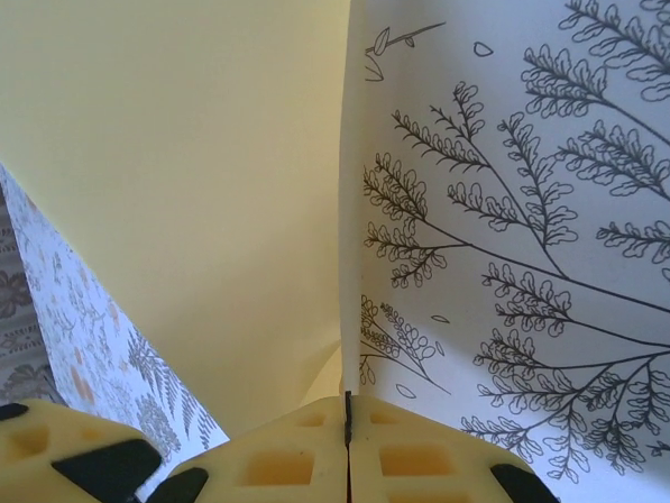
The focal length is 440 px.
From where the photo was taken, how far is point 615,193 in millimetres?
74

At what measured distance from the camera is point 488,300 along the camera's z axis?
96mm

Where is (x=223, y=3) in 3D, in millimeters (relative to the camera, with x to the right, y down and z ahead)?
(-25, -56, 99)

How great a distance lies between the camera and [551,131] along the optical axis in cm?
7.9

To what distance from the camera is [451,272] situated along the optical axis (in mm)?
102

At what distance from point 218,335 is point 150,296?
0.021 metres

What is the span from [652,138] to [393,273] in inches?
2.48

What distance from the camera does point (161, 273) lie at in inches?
4.55

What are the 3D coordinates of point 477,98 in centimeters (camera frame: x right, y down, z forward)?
(2.9, -3.1, 8.7)

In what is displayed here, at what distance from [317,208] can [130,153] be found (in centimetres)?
4.8

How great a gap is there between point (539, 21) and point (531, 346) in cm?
6.3

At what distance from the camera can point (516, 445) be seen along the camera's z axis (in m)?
0.100

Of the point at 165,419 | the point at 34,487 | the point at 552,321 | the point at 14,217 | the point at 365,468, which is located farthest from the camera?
the point at 14,217

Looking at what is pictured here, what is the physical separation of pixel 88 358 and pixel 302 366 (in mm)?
352

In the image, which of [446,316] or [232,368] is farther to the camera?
[232,368]

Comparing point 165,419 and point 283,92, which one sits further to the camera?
point 165,419

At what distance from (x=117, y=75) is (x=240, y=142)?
3.1cm

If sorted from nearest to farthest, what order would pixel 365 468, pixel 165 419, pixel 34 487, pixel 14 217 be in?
pixel 365 468 < pixel 34 487 < pixel 165 419 < pixel 14 217

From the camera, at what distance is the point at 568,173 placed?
7.9 centimetres

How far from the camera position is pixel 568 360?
87mm

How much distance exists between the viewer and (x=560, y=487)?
0.095 m

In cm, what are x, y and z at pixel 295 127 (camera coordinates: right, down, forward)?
(-1.0, -3.1, 11.0)
